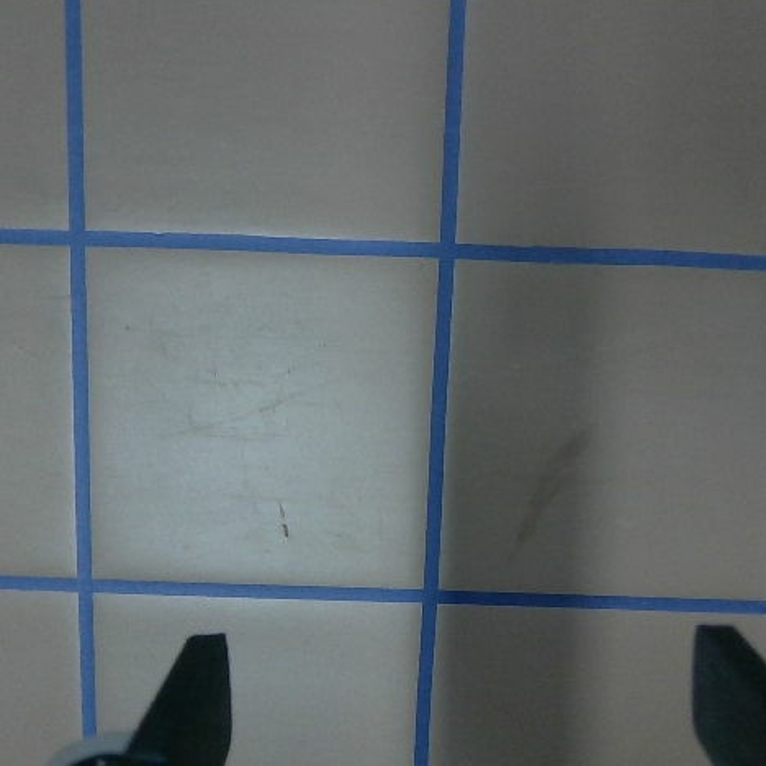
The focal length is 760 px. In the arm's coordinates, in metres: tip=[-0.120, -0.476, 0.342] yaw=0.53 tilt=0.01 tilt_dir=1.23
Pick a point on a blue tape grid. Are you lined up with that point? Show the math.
Blue tape grid: at (442, 392)
Spot straight below the gripper: (414, 405)
Offset right in the picture ≈ 0.019 m
Offset up in the picture ≈ 0.009 m
Picture right, in the arm's axes = (cos(yaw), sin(yaw)) = (cos(0.53), sin(0.53)) = (0.863, 0.506)
Picture up, in the arm's axes = (-sin(yaw), cos(yaw)) = (-0.506, 0.863)
Move = offset right × picture right + offset up × picture up = 0.019 × (0.863, 0.506) + 0.009 × (-0.506, 0.863) = (0.012, 0.017) m
Goal = tip + move = (-0.120, -0.476) + (0.012, 0.017) = (-0.108, -0.459) m
Length of the move = √(0.012² + 0.017²) = 0.021 m
Lined up (within 0.02 m)? 0.021 ≥ 0.02, so no
